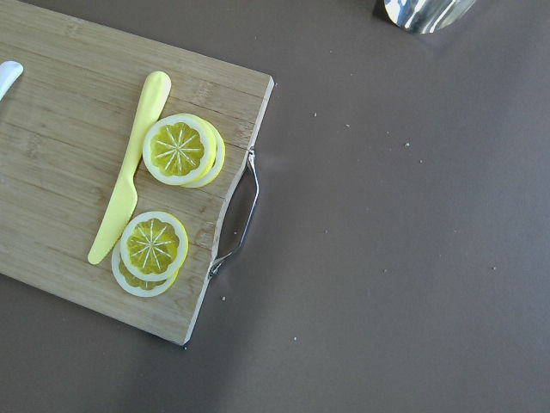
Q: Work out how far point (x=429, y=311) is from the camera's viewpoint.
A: I'd say 327 millimetres.
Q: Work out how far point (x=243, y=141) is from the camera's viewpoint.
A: I'd say 331 millimetres.
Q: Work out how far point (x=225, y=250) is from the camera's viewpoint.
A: I'd say 346 millimetres.
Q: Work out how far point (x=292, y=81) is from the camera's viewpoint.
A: I'd say 344 millimetres.
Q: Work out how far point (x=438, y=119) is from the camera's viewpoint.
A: I'd say 330 millimetres.
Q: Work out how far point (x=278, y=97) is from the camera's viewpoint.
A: I'd say 345 millimetres.
